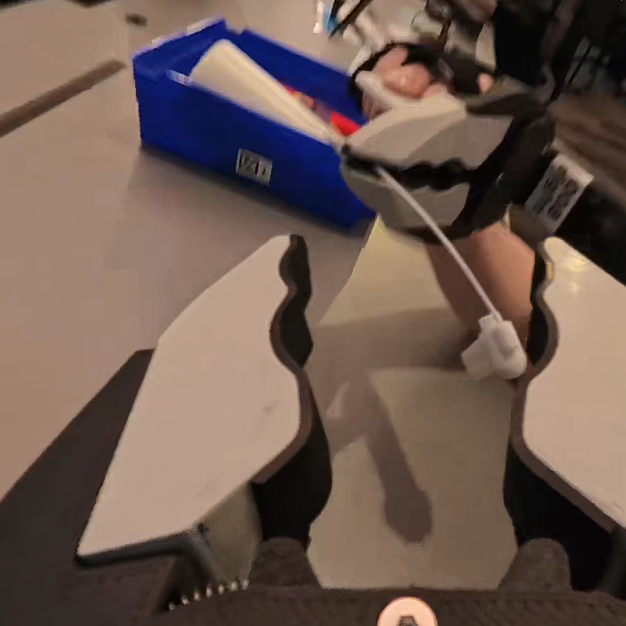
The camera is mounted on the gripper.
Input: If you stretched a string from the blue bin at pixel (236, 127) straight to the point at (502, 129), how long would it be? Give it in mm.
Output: 400 mm
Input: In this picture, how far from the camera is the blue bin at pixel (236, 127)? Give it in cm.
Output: 56.9 cm
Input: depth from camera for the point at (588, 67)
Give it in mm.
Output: 4219 mm
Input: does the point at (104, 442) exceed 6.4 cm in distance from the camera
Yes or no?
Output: yes
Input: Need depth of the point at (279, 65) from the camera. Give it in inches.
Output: 27.9 in
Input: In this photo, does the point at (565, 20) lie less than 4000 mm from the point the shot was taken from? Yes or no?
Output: yes
